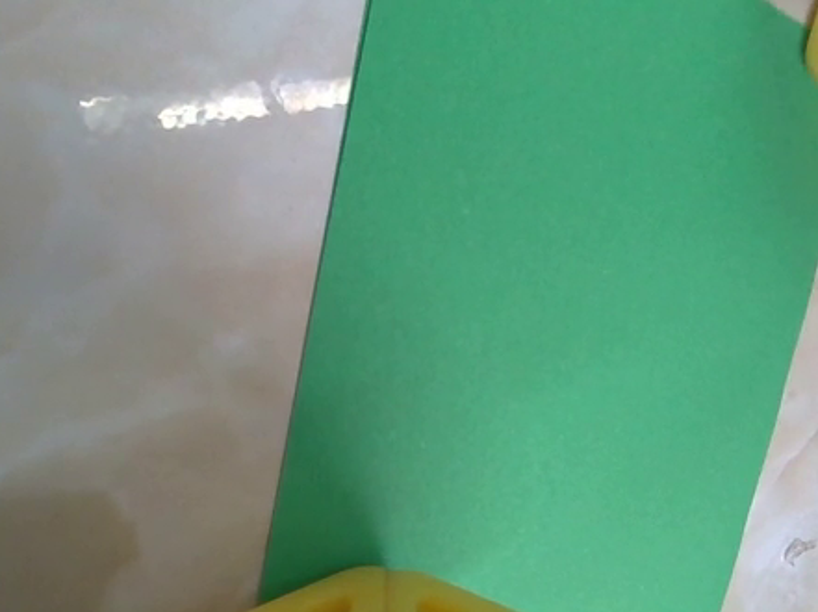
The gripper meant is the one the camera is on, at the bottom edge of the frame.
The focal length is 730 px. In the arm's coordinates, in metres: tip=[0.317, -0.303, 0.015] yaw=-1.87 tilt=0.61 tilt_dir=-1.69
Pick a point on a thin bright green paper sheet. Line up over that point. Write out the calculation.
Thin bright green paper sheet: pixel (596, 147)
Where the gripper would land: (381, 602)
Offset right in the image ≈ 0.031 m
Offset up in the image ≈ 0.056 m
Image right, in the arm's axes = (cos(yaw), sin(yaw)) = (cos(-1.87), sin(-1.87)) = (-0.295, -0.956)
Image up, in the arm's axes = (-sin(yaw), cos(yaw)) = (0.956, -0.295)
Move = offset right * image right + offset up * image up = 0.031 * (-0.295, -0.956) + 0.056 * (0.956, -0.295) = (0.044, -0.046) m
New position = tip + move = (0.317, -0.303) + (0.044, -0.046) = (0.361, -0.349) m
Distance to move = sqrt(0.044^2 + (-0.046)^2) = 0.064 m
Lined up before the move (within 0.02 m)? 0.064 >= 0.02, so no
